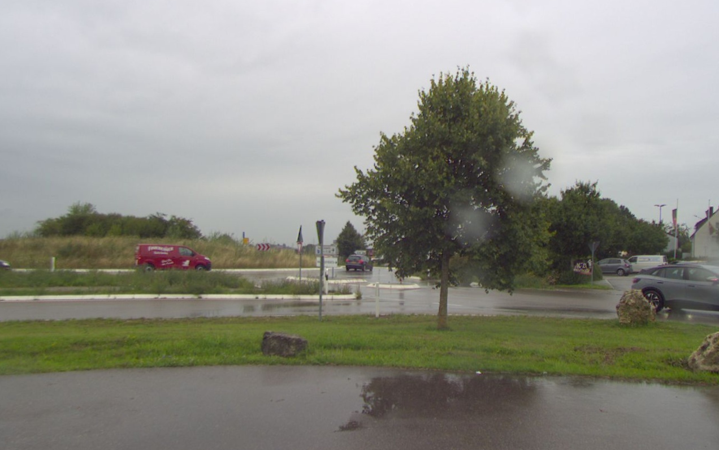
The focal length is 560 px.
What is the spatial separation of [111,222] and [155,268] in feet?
93.5

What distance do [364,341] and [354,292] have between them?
16.8 metres

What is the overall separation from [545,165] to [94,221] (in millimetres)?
51073

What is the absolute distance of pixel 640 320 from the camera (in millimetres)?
14745

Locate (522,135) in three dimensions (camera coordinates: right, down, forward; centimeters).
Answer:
(407, -216, 1410)

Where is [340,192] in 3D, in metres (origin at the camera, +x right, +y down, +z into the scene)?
(-0.41, -0.70, 12.70)

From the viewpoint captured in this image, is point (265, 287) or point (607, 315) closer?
point (607, 315)

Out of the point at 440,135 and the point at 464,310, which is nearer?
the point at 440,135

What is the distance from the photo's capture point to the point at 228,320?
17.3 m

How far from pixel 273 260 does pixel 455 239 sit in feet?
118

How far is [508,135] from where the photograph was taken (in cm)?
1144

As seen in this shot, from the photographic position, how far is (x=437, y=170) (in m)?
11.5

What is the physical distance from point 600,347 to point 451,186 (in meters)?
4.68

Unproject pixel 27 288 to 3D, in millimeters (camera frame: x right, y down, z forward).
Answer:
(-13923, 2578, 23570)

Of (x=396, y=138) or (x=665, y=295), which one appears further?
(x=665, y=295)

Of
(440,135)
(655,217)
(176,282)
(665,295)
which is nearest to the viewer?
(440,135)

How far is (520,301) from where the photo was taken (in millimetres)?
22715

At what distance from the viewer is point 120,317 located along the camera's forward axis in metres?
17.9

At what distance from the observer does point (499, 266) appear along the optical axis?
13860 mm

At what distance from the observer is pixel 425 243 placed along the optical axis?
12.6 metres

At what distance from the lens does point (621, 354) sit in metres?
8.20

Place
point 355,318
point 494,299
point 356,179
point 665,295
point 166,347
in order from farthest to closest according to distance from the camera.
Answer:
1. point 494,299
2. point 665,295
3. point 355,318
4. point 356,179
5. point 166,347

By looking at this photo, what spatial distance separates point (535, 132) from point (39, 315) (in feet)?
54.6
